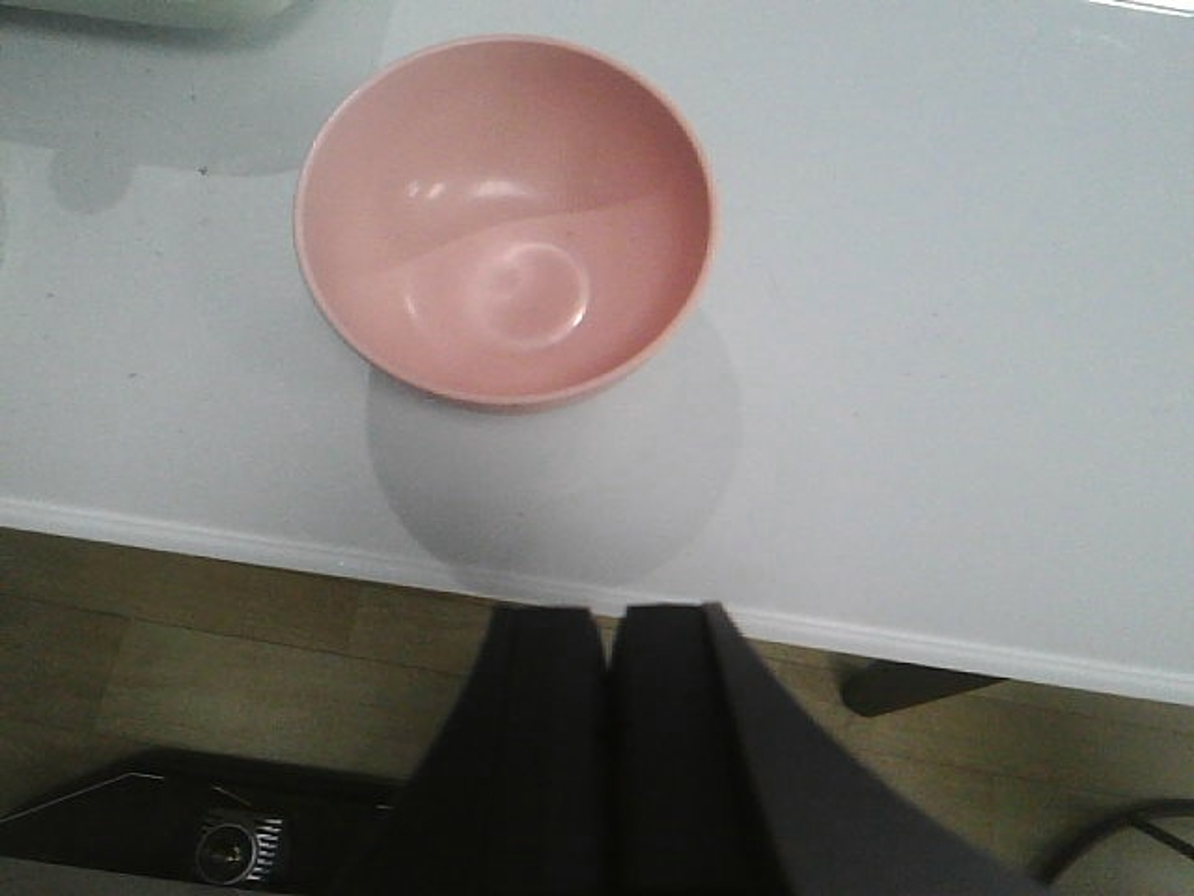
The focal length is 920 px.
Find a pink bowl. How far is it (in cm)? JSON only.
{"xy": [504, 204], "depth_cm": 35.6}
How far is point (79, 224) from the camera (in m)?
0.355
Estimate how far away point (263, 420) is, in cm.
33.4
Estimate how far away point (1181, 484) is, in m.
0.339
